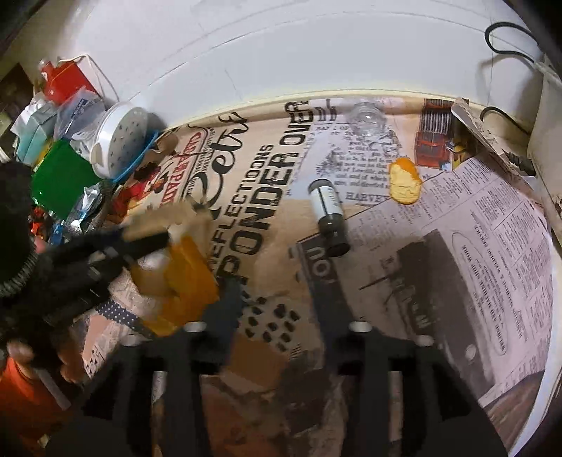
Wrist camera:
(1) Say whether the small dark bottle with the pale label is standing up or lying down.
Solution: The bottle is lying down on its side.
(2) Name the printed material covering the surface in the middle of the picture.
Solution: Newspaper
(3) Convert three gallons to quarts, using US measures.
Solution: Three US gallons is 12 quarts.
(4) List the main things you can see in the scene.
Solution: Newspaper, a small dark bottle, a clear object, an orange object, a black cable, black gripper parts
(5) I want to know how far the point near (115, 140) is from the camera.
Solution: 0.317 meters.
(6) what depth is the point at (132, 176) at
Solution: 0.390 meters.
